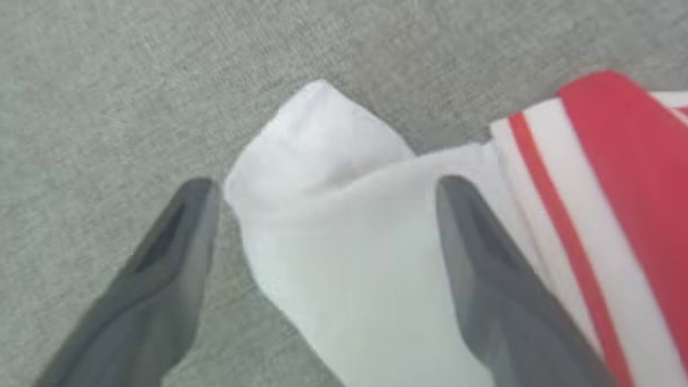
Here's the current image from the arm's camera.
(1) Estimate how far the surface at (560, 57) lies from the surface at (144, 57) in the physical scene. I need it in centimetres. A rough figure will do.
Solution: Just about 12 centimetres.
(2) For the surface at (7, 39) and the surface at (123, 245), how much farther from the camera is the first in centimetres? A rough figure will do.
Solution: The surface at (7, 39) sits 3 centimetres further back.
(3) How far is the surface at (542, 172) to the surface at (7, 39) in centimetres? A rough figure will do.
Solution: ~17 centimetres
(4) Which lies at the greater depth: the surface at (560, 57) or the surface at (144, 57)?
Solution: Looks like the surface at (144, 57).
